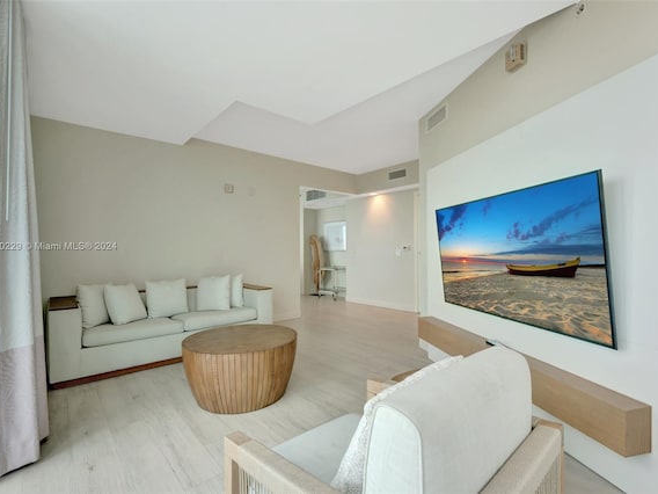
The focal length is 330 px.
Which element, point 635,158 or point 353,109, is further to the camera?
point 353,109

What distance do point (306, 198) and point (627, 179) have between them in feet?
24.0

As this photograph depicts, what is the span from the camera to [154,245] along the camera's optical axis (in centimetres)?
440

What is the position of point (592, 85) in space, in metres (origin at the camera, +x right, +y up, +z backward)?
(1.44, 0.88, -1.77)

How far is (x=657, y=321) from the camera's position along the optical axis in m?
1.45

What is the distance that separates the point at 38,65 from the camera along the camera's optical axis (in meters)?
2.60

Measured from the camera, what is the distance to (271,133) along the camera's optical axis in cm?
452

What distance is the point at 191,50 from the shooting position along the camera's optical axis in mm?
2323

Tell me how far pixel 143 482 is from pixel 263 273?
12.5 feet

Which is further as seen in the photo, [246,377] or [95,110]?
[95,110]

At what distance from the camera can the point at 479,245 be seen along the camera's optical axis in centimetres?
257

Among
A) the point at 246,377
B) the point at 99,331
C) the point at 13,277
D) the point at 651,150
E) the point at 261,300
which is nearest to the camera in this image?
the point at 651,150

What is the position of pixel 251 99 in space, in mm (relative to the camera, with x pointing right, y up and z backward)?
(-691, 1332, -3016)

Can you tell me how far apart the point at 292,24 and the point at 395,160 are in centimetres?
405

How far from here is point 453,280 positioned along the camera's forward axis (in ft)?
9.79

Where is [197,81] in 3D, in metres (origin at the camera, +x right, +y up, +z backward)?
(-1.07, 1.35, -2.75)

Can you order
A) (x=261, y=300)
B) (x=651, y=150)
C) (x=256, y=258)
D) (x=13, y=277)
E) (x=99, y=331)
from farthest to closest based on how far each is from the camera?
(x=256, y=258) → (x=261, y=300) → (x=99, y=331) → (x=13, y=277) → (x=651, y=150)

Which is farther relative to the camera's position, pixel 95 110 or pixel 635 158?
pixel 95 110

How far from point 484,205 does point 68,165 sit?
4.36 metres

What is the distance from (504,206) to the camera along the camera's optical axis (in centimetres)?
229

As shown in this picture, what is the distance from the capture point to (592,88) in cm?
174

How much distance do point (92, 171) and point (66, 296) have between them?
4.77 feet

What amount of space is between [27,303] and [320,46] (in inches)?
93.7
